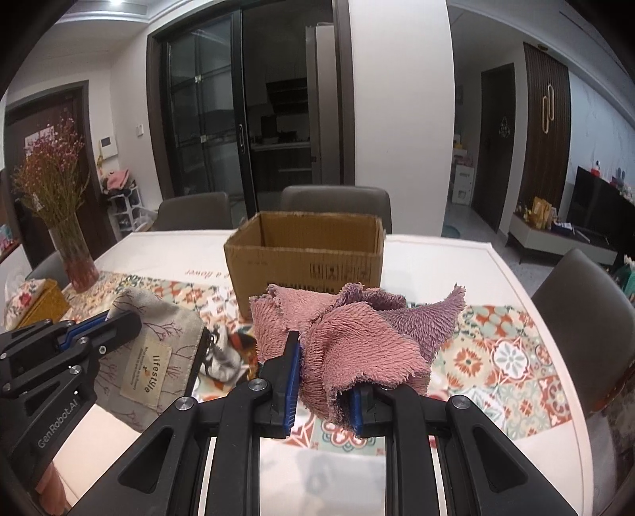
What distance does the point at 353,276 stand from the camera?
1.054 feet

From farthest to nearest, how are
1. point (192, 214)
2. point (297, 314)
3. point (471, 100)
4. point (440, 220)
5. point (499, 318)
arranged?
point (471, 100), point (440, 220), point (192, 214), point (499, 318), point (297, 314)

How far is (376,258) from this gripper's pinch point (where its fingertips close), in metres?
0.193

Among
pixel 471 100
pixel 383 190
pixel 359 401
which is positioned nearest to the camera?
pixel 359 401

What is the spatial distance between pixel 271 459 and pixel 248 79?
4067 millimetres

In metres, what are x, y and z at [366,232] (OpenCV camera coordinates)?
(0.082, -0.075, 0.433)

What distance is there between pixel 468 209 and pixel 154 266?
365.0cm

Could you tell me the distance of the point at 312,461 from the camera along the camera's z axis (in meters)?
0.224

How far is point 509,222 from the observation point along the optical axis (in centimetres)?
201.7

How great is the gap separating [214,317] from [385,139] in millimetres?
1291

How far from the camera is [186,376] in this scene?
132 mm

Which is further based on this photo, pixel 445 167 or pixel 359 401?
pixel 445 167

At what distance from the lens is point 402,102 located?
41.95 inches

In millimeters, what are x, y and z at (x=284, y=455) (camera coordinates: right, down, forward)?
(-44, 216, 230)

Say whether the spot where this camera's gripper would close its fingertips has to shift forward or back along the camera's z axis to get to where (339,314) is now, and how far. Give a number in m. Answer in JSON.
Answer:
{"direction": "back", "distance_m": 0.025}

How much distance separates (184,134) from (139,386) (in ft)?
6.609

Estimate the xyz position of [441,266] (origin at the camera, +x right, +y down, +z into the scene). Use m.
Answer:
(0.292, -0.017, 0.545)

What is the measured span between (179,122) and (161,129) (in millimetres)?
172

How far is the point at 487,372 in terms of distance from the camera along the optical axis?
297 mm

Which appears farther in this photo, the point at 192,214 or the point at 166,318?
the point at 192,214

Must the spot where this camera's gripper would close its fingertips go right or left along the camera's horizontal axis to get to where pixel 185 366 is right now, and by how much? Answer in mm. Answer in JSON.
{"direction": "left", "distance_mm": 90}

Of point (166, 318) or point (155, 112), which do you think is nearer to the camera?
point (166, 318)

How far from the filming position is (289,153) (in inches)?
124.06

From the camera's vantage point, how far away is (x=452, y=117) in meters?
1.040

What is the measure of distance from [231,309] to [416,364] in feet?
1.412

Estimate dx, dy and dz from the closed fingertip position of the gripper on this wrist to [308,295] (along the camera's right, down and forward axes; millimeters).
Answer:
(-8, -25, 2)

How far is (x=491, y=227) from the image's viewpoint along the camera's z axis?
247.1 cm
